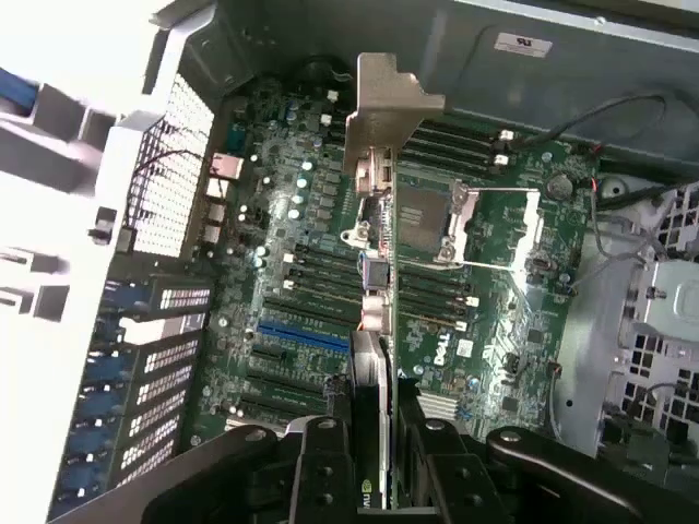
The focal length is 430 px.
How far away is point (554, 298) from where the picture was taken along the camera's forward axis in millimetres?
349

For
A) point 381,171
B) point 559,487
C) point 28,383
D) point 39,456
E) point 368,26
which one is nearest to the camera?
point 559,487

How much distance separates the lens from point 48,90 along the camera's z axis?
0.352m

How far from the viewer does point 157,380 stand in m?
0.287

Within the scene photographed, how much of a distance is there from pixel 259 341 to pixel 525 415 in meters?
0.225

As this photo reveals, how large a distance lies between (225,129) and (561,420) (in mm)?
369

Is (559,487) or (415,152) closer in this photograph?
(559,487)

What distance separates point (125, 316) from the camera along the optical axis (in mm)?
250

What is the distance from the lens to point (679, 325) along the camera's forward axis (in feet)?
0.876

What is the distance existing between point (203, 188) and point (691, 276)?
341 millimetres

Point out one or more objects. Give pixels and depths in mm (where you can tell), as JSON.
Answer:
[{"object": "green motherboard", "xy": [512, 329], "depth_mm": 349}, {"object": "gpu", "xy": [375, 131]}, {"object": "CPU socket", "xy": [423, 218], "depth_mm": 355}]

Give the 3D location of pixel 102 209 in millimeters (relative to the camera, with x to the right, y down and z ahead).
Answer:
(-123, -29, 212)

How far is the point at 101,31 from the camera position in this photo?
395 millimetres

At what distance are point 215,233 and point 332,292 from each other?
106 mm

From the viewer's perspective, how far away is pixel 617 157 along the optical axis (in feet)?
1.186

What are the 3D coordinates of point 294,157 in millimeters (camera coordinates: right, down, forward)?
(-46, -92, 362)

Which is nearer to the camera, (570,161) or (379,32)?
(379,32)

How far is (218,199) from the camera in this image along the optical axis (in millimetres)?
341
